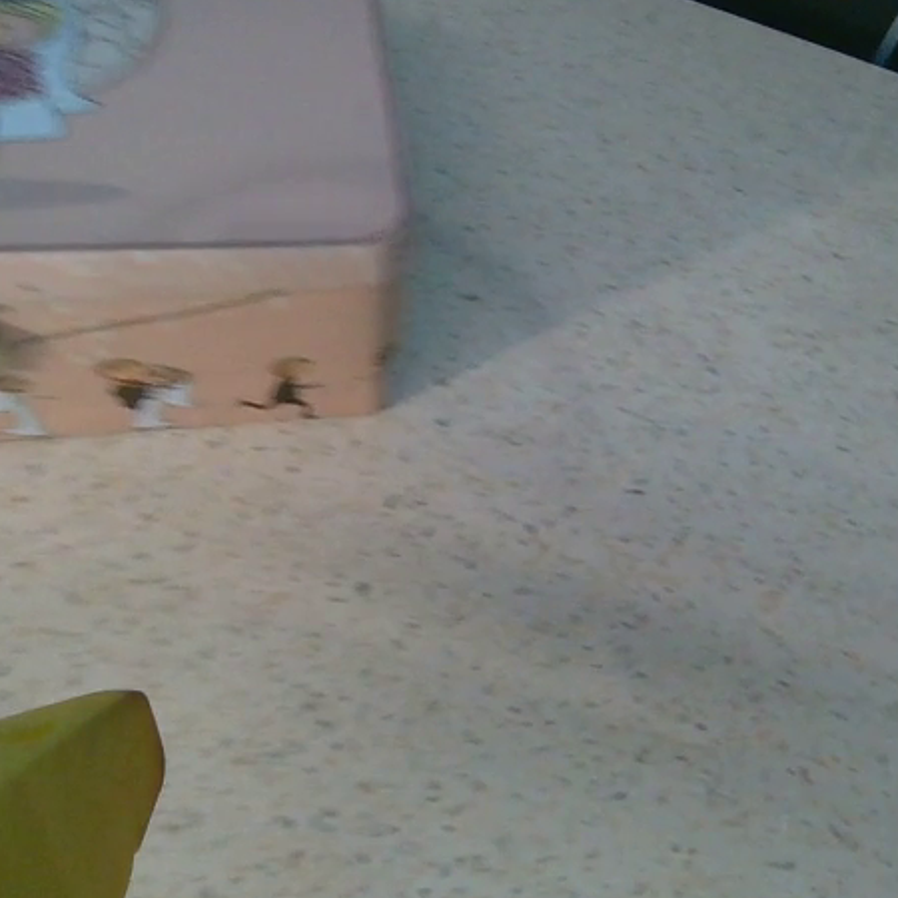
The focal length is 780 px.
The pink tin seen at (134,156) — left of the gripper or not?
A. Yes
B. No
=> A
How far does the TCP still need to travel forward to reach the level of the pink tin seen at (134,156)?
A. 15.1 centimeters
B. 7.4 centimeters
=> A
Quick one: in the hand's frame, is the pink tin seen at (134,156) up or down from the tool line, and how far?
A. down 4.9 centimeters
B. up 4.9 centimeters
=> B
